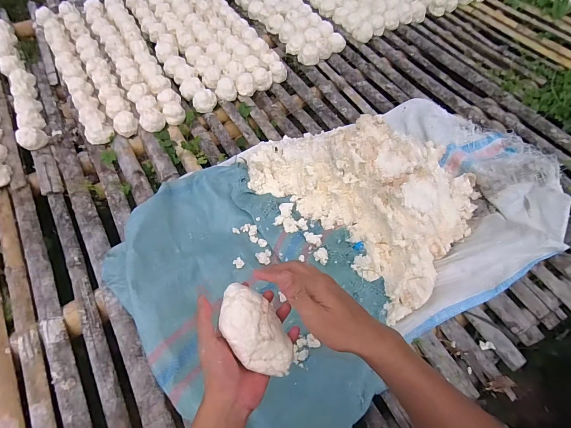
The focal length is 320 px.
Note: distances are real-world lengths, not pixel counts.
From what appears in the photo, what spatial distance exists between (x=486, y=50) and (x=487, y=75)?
0.145 meters

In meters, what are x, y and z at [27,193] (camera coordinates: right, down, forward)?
(-0.701, -0.056, 0.869)

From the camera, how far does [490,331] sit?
0.647 metres

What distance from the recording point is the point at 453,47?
1.149 m

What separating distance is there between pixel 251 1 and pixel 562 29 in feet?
3.812

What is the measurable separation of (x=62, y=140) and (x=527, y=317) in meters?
1.280

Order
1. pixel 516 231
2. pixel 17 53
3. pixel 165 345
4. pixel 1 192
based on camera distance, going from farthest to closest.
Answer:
pixel 17 53 > pixel 1 192 > pixel 516 231 > pixel 165 345

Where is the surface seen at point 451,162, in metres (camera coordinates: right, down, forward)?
(0.439, -0.136, 0.848)

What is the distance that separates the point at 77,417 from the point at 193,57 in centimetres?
105.5

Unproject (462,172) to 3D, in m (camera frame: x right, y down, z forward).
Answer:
(0.461, -0.109, 0.834)

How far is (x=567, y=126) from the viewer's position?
92.0 centimetres

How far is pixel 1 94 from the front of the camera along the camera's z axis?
104.6 cm

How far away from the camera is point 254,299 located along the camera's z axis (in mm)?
409

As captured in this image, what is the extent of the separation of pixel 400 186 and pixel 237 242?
1.309 ft

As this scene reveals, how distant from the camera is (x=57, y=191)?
0.870 meters

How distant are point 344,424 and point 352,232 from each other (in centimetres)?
40.8

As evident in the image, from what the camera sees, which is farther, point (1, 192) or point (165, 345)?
point (1, 192)

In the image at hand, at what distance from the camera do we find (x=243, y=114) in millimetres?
1017

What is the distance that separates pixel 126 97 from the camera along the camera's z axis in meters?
1.032

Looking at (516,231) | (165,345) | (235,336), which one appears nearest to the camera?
(235,336)

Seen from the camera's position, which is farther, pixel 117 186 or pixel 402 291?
pixel 117 186

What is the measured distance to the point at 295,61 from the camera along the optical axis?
115.6cm

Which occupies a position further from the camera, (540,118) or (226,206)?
(540,118)
